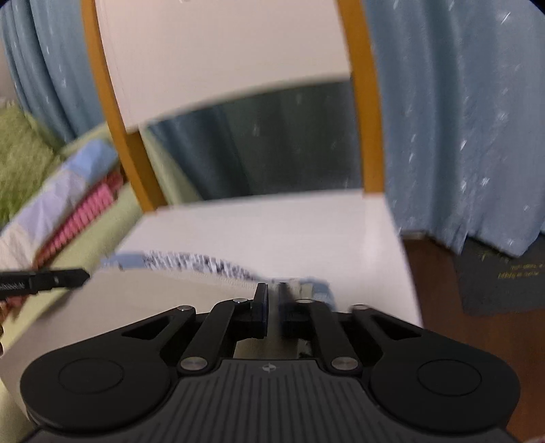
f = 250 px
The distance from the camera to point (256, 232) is 11 in.
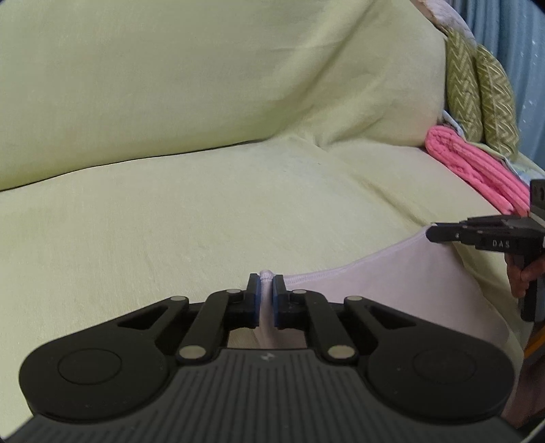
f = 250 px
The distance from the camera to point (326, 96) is 20 in.
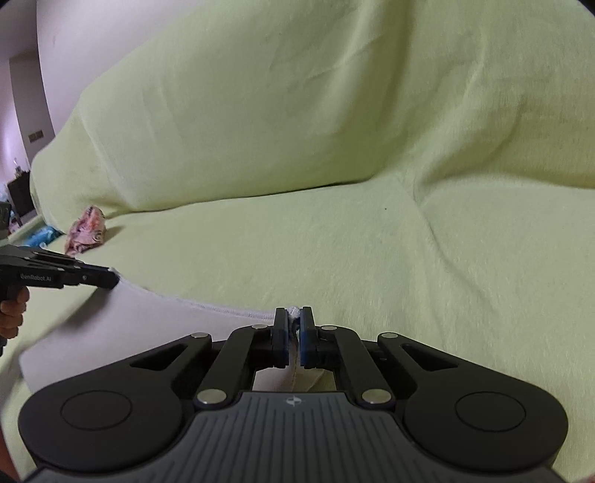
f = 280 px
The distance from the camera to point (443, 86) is 11 in.
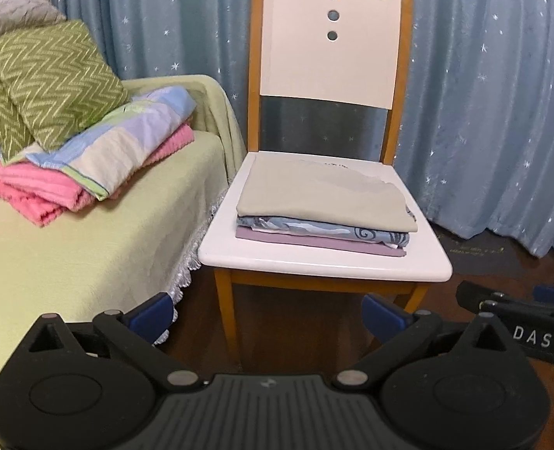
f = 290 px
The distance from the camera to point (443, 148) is 36 in.
